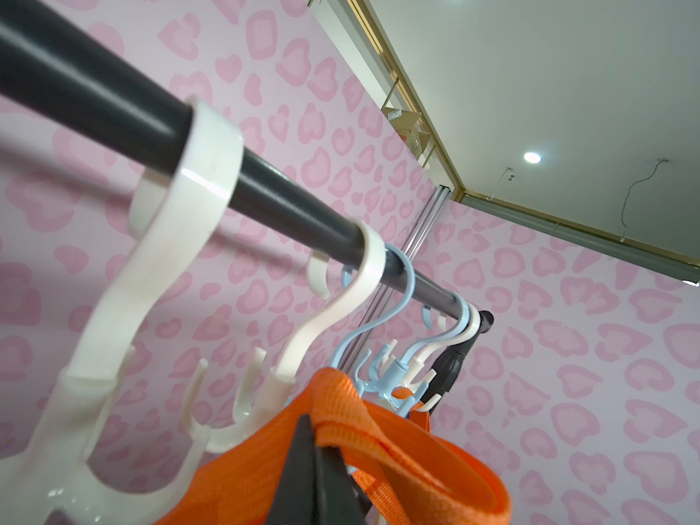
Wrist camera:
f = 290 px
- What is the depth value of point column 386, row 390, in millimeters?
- 301 millimeters
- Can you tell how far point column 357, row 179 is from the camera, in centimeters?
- 63.4 centimeters
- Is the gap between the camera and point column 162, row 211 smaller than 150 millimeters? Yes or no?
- yes
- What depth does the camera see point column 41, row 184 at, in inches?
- 11.1 inches
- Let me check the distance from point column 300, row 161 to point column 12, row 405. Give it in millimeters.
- 524 millimeters
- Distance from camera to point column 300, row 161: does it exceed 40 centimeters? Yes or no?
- yes
